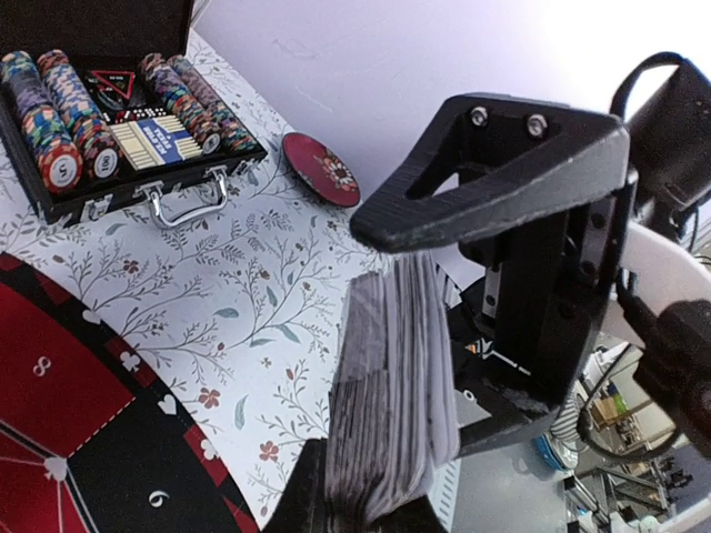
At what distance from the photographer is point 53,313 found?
7.85 inches

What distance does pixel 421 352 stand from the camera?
0.299 ft

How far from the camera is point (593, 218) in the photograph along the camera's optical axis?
10.7 cm

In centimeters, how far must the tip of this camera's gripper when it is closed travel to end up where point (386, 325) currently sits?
3.6

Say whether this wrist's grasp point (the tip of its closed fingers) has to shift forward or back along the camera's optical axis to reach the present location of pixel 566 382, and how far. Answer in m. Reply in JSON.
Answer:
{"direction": "forward", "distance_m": 0.037}

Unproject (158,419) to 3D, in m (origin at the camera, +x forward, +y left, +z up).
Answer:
(0.217, 0.131, -0.106)

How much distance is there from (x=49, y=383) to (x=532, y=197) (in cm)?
26.5

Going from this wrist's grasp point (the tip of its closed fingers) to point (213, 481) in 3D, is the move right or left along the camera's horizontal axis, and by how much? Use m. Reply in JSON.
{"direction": "left", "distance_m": 0.095}

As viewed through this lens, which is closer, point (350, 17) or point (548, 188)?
point (548, 188)

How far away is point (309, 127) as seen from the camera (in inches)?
27.31

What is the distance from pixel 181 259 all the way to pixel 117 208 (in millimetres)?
75

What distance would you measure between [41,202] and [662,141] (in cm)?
37.4

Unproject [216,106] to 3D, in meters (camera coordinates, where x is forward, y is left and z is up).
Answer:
(0.418, 0.167, 0.191)

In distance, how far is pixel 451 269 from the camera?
754mm

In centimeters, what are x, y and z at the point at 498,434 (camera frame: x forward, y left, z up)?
(12.7, -5.5, -6.6)

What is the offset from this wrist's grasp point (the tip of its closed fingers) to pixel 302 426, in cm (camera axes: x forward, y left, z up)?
(20.9, 4.3, -9.0)

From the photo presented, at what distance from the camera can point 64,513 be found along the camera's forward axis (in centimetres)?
13.6

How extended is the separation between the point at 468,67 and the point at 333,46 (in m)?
0.244

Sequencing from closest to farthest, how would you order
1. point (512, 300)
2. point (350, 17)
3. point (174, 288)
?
point (512, 300) → point (174, 288) → point (350, 17)

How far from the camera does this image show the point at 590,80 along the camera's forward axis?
50.9cm

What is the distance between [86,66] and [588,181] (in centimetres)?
45.9

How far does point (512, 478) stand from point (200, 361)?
1.610ft

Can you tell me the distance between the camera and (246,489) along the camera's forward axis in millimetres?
231

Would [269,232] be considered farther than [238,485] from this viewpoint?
Yes

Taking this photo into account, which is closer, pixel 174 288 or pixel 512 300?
pixel 512 300

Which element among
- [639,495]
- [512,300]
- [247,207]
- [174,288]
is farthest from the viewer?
[639,495]

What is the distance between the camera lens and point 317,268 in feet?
1.483
